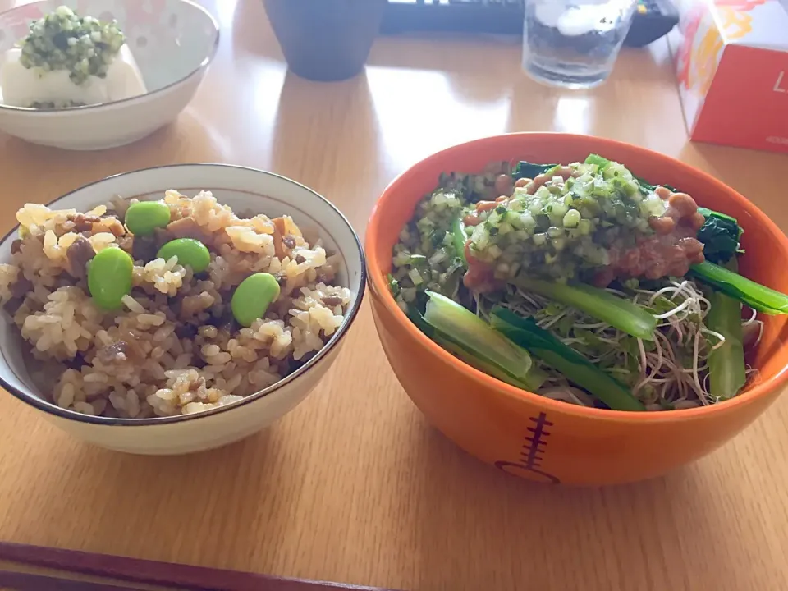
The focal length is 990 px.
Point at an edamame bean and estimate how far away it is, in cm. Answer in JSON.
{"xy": [110, 277], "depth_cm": 30.7}
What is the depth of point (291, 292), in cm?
32.6
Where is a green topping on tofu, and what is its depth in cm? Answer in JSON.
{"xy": [71, 44], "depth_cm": 43.8}
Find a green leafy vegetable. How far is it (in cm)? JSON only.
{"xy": [565, 360], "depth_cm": 29.6}
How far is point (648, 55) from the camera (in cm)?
56.0
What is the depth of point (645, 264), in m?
0.304
